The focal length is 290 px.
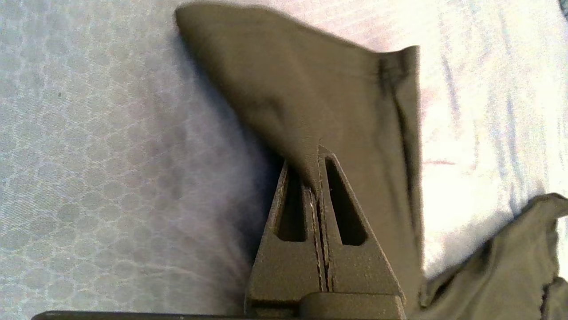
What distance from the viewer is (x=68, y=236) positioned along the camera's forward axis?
0.122 metres

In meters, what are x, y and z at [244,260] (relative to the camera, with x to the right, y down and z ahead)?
(-0.022, 0.054, 0.162)

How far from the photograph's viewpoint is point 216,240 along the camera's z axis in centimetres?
15.7

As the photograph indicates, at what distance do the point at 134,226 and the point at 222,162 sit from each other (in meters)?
0.054

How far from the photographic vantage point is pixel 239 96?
0.153 meters

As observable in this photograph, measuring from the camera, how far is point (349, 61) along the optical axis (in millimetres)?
212

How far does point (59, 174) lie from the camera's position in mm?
122

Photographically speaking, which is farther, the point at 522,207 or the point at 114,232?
the point at 522,207

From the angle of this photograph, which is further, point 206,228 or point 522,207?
point 522,207

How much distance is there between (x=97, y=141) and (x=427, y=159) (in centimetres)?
27.3

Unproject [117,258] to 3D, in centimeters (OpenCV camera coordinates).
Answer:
(-7.6, 4.3, 13.2)

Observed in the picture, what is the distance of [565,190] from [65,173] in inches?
28.95

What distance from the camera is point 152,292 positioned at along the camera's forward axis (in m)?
0.138

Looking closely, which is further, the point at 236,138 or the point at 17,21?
the point at 236,138

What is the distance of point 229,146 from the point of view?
0.164 m

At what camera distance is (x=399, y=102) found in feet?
0.730
